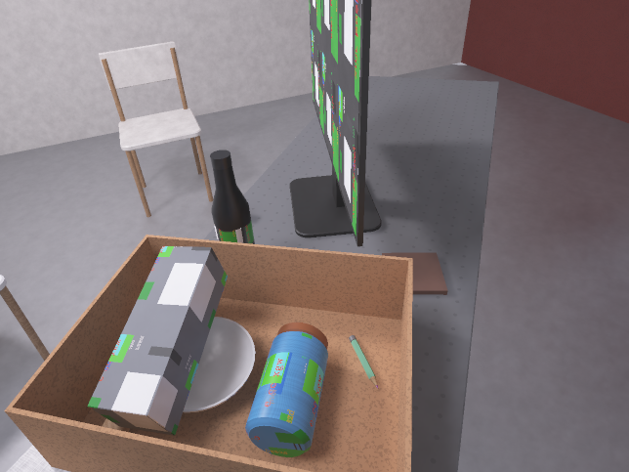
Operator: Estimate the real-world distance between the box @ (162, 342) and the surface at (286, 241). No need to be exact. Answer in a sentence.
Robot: It comes to 0.37 metres.
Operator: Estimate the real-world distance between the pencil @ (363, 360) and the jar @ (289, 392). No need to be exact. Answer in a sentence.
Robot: It comes to 0.14 metres.
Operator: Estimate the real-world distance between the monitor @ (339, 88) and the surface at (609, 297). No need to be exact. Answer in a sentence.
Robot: It comes to 1.78 metres.
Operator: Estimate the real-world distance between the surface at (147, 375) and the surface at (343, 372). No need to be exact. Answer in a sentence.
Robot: It comes to 0.25 metres.
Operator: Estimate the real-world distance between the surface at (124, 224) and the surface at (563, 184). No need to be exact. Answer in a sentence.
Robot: It comes to 2.56 metres.
